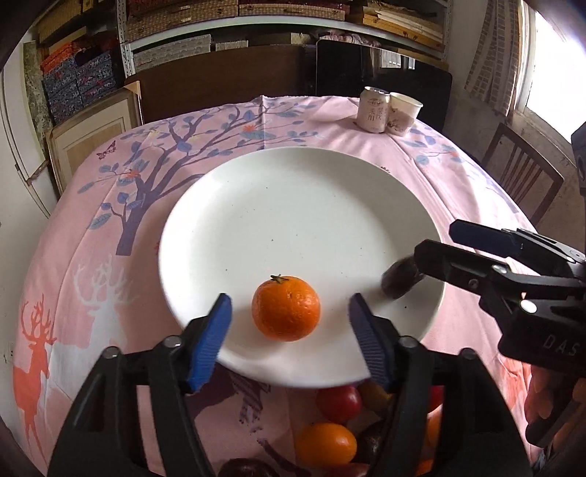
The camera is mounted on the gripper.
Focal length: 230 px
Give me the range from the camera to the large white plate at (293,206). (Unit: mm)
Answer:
Approximately 242 millimetres.
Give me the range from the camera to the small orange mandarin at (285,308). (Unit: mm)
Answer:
Approximately 129 millimetres.
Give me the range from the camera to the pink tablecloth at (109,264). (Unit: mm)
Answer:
Approximately 191 millimetres.
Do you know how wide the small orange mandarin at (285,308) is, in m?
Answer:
Somewhere near 0.045 metres.
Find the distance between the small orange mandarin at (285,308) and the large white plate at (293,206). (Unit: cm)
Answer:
It comes to 13.7 centimetres.
